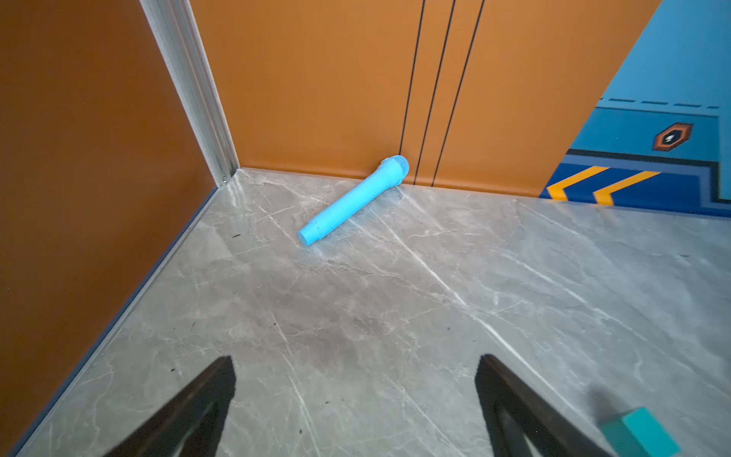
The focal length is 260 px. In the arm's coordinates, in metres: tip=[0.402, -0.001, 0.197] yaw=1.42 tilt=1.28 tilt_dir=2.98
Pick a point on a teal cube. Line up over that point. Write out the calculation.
Teal cube: pixel (638, 437)
Going straight down, the gripper lands at: (343, 452)
Offset right in the picture: about 0.244 m
Offset up in the picture: about 0.006 m
Picture right, in the arm's axes = (cos(yaw), sin(yaw)) = (cos(1.42), sin(1.42)) = (0.150, 0.989)
Picture up, in the arm's axes = (-sin(yaw), cos(yaw)) = (-0.989, 0.150)
Move = offset right * picture right + offset up * picture up = 0.244 * (0.150, 0.989) + 0.006 * (-0.989, 0.150) = (0.031, 0.242) m
Goal = tip + move = (0.402, -0.001) + (0.031, 0.242) = (0.433, 0.241) m
Distance to move = sqrt(0.031^2 + 0.242^2) = 0.244 m
Already lined up (within 0.02 m)? 0.244 >= 0.02, so no
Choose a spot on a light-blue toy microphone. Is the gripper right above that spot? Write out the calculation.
Light-blue toy microphone: pixel (389, 175)
Going straight down, the gripper lands at: (343, 452)
Offset right in the picture: about 0.067 m
Offset up in the picture: about 0.335 m
Picture right, in the arm's axes = (cos(yaw), sin(yaw)) = (cos(1.42), sin(1.42)) = (0.150, 0.989)
Picture up, in the arm's axes = (-sin(yaw), cos(yaw)) = (-0.989, 0.150)
Move = offset right * picture right + offset up * picture up = 0.067 * (0.150, 0.989) + 0.335 * (-0.989, 0.150) = (-0.321, 0.117) m
Goal = tip + move = (0.402, -0.001) + (-0.321, 0.117) = (0.081, 0.116) m
Distance to move = sqrt((-0.321)^2 + 0.117^2) = 0.342 m
Lined up (within 0.02 m)? 0.342 >= 0.02, so no
